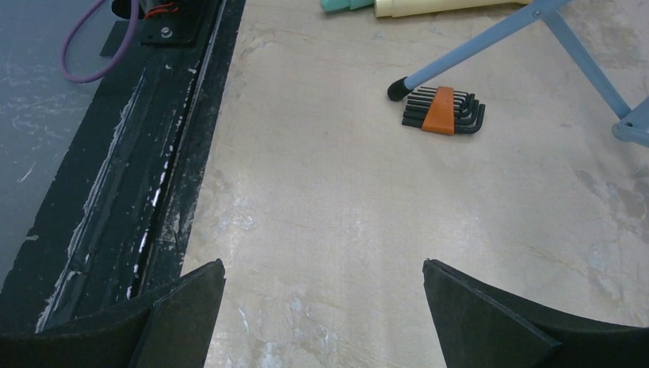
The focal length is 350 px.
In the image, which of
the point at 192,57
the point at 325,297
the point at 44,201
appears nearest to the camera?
the point at 325,297

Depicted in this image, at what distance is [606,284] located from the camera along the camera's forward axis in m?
0.275

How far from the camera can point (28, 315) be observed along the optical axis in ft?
0.933

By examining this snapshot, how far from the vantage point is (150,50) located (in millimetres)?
430

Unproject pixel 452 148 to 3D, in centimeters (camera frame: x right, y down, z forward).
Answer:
(12.9, -3.6, 34.5)

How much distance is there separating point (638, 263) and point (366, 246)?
0.746ft

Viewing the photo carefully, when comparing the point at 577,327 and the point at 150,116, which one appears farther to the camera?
the point at 150,116

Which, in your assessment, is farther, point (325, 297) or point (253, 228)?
point (253, 228)

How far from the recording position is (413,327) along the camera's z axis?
269 millimetres

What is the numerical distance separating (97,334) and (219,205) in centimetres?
27.1

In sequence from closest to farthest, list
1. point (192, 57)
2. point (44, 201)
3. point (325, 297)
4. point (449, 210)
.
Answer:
point (325, 297), point (449, 210), point (44, 201), point (192, 57)

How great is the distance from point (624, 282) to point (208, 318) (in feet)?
1.071

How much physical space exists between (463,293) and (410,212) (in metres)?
0.215

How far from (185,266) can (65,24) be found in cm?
39.5

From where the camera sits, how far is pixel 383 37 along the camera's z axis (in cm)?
42.7

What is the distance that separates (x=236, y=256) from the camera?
0.306 metres

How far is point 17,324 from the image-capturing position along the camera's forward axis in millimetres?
282

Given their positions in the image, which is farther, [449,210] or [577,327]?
[449,210]

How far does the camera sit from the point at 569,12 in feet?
1.412

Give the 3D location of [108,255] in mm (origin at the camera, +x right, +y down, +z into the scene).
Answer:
(-194, 64, 308)

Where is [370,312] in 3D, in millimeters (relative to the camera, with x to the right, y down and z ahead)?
(37, 104, 277)

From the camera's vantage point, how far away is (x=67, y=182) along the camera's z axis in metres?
0.344

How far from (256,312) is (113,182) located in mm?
197
